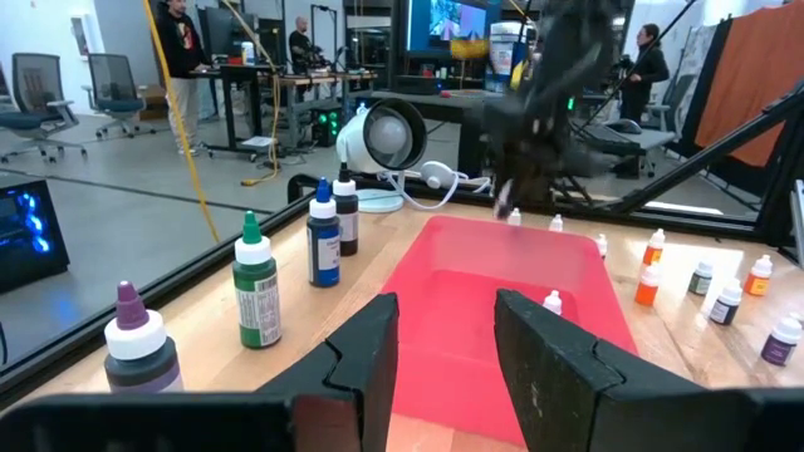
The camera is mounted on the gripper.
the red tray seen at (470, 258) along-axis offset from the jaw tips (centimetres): 33.6
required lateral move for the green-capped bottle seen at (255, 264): left
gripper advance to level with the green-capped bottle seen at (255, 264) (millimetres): 194
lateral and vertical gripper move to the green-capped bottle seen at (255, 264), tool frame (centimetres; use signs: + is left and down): 12.9, 7.8
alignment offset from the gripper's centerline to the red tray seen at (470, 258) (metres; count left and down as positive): -0.063, 0.134
